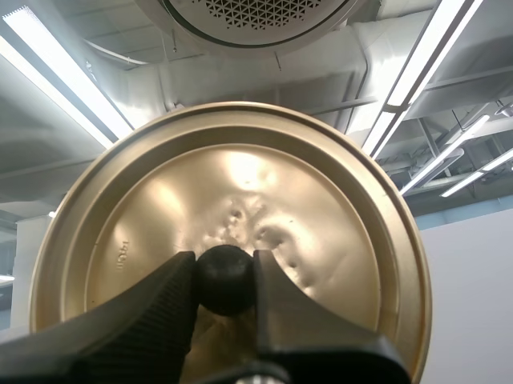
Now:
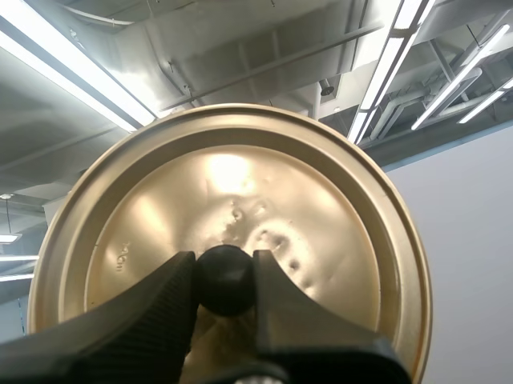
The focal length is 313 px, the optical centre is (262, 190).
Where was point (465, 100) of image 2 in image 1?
[448, 175]
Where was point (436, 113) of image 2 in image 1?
[420, 184]
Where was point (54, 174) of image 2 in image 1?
[37, 192]
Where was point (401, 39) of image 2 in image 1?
[393, 114]
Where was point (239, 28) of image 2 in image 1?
[245, 83]
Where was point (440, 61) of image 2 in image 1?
[427, 137]
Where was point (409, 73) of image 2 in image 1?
[397, 144]
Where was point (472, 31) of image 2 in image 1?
[456, 116]
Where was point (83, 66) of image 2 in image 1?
[92, 95]
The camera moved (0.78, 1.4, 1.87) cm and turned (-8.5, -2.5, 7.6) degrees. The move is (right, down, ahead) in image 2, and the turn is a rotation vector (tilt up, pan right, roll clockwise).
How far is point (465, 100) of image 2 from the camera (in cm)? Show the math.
Match in image 1: (448, 175)
Lens distortion: small
Corrected for the turn = (448, 175) rotated by (8.5, 2.5, -7.6) degrees = (465, 100)
Parallax in x = 465 - 465 = 0 px, too small to triangulate
Depth ≈ 452.3 cm
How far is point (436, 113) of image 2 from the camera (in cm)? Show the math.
Match in image 1: (420, 184)
Lens distortion: small
Corrected for the turn = (420, 184) rotated by (8.5, 2.5, -7.6) degrees = (435, 114)
Parallax in x = 435 - 436 = -1 px, too small to triangulate
Depth ≈ 461.4 cm
